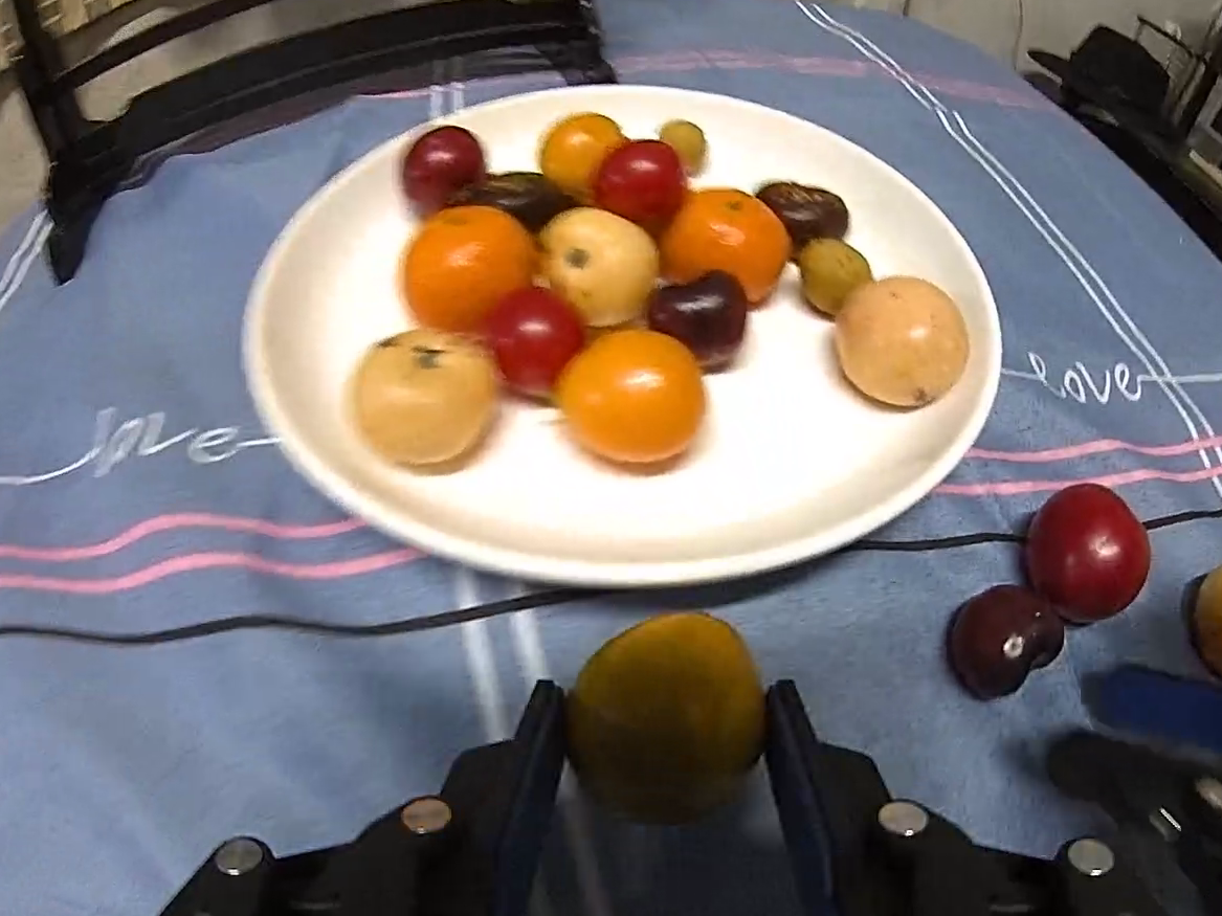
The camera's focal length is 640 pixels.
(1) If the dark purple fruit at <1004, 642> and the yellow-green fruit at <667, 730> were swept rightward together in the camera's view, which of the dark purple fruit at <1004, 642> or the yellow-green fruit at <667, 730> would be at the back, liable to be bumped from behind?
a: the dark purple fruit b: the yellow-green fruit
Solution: b
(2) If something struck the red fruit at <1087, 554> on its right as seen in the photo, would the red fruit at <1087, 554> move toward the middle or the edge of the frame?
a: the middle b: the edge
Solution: a
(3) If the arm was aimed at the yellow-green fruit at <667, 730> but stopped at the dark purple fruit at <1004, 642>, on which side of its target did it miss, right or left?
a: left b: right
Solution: b
